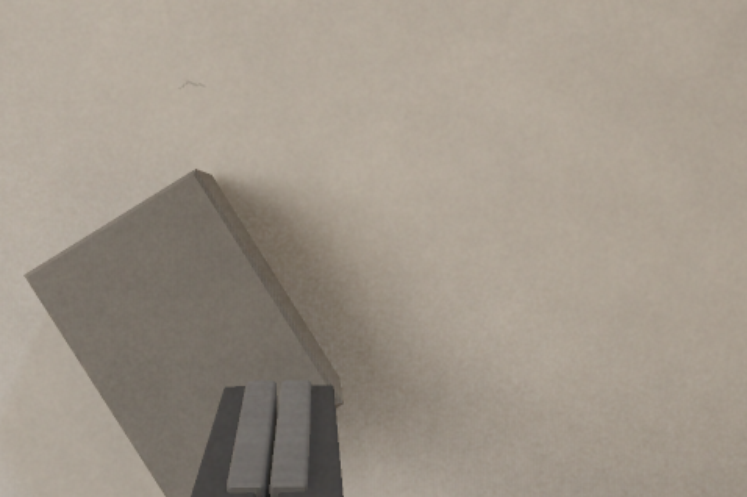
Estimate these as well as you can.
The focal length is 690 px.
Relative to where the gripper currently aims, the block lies 24 mm to the left and 10 mm up.
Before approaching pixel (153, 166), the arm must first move 36 mm to the left and 36 mm up.
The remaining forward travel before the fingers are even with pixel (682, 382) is 44 mm.
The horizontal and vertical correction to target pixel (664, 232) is 102 mm to the right and 17 mm up.
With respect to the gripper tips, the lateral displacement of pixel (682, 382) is 107 mm to the right.
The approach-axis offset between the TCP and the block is 23 mm.
